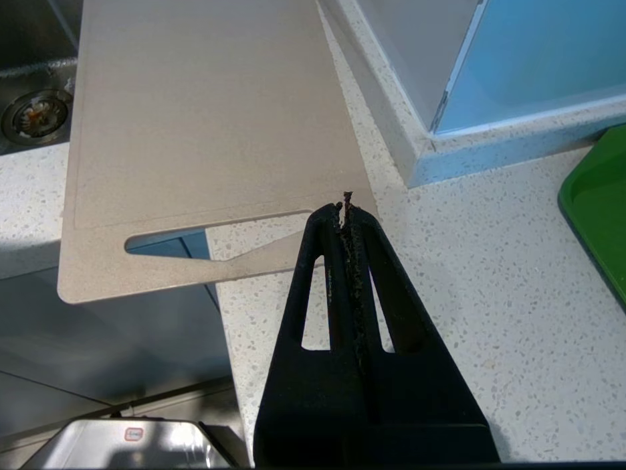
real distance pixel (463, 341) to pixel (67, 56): 79.1 cm
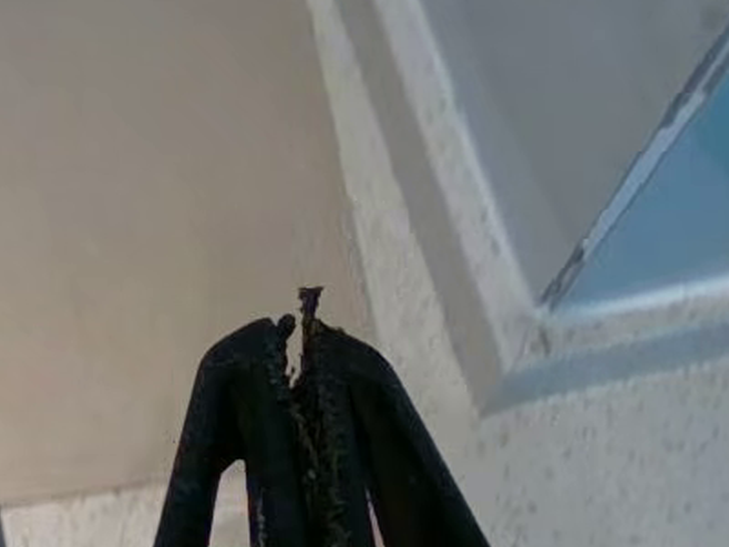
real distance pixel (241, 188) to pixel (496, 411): 12.0 cm
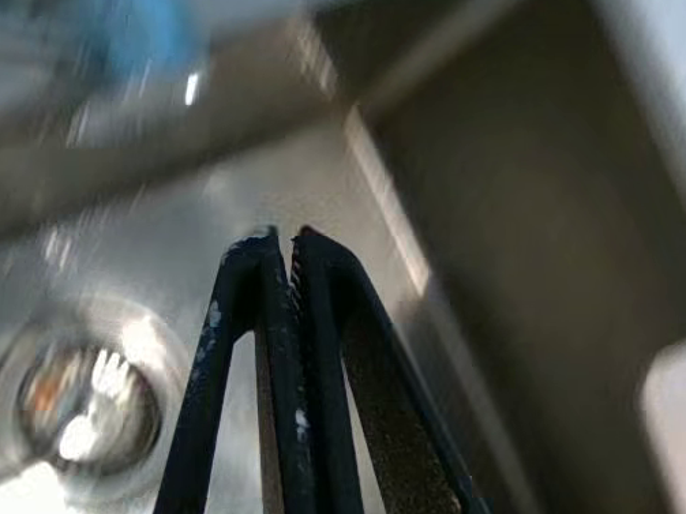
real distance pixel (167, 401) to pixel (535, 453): 22.0 cm
